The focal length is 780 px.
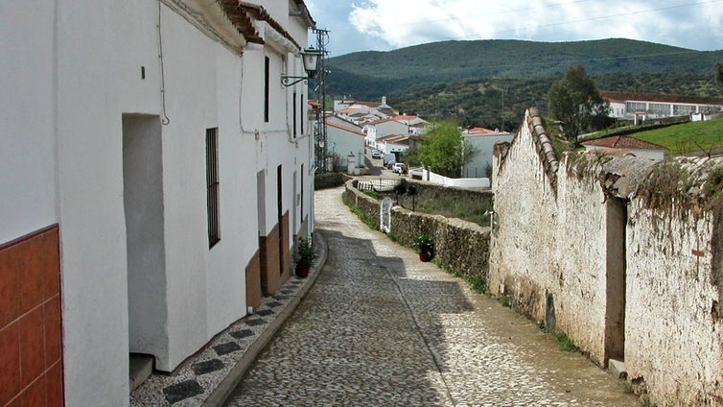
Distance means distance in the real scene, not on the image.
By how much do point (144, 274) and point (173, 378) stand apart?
3.14ft

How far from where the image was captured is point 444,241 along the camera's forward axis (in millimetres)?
19422

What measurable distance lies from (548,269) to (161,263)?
5.81 m

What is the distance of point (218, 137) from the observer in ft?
28.7

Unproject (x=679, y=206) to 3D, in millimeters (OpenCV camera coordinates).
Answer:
(2526, 27, 6176)

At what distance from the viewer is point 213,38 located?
8.42m

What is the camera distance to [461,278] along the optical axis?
1708 cm

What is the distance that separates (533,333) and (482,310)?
88.9 inches

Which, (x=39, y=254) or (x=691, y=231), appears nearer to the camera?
(x=39, y=254)

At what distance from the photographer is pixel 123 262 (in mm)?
5191

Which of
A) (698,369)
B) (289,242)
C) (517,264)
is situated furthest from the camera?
(289,242)

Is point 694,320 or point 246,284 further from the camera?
point 246,284

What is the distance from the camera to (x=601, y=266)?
26.8 ft

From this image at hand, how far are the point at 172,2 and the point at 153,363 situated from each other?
3079mm

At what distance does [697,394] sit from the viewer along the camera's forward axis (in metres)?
5.63

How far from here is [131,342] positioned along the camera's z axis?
6613mm

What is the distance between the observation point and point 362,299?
1309cm

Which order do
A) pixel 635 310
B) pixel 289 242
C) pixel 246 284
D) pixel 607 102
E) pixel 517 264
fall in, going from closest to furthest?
pixel 635 310 < pixel 246 284 < pixel 517 264 < pixel 289 242 < pixel 607 102

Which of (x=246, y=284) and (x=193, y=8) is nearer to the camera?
(x=193, y=8)

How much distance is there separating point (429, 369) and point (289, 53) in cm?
927

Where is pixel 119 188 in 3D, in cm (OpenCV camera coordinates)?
(-159, -10, 510)

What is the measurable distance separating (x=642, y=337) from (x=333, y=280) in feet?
30.2

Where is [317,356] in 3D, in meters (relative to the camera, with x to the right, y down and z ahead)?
(-0.47, 1.66, 8.44)
